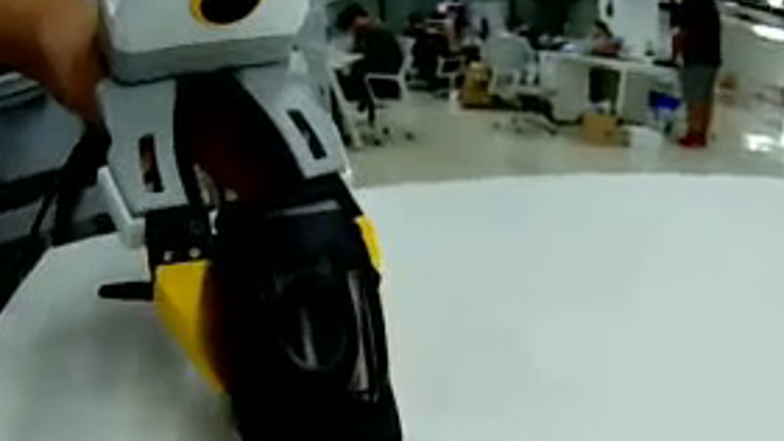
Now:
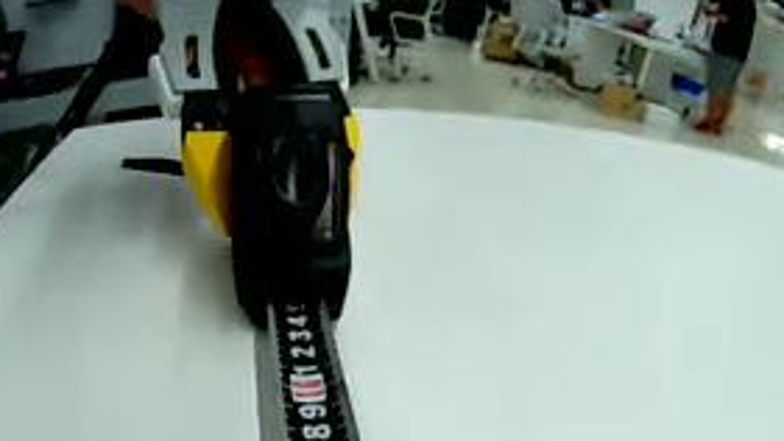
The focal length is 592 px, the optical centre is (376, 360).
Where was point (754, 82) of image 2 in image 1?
[727, 85]
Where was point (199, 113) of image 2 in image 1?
[167, 238]
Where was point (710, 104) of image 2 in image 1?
[689, 116]
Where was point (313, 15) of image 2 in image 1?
[294, 92]
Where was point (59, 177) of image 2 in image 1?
[31, 313]
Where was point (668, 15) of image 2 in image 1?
[633, 34]
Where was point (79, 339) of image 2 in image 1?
out of view
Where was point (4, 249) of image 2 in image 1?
out of view
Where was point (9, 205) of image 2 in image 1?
out of view
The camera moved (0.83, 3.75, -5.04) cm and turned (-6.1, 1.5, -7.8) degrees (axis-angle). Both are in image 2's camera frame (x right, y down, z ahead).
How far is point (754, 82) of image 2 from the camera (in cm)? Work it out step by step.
Match in image 1: (727, 85)
Lens distortion: too large to triangulate
Depth by eye: about 412.7 cm
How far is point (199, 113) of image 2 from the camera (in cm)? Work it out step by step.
Match in image 1: (167, 238)
Lens distortion: too large to triangulate
Depth by eye: about 25.0 cm
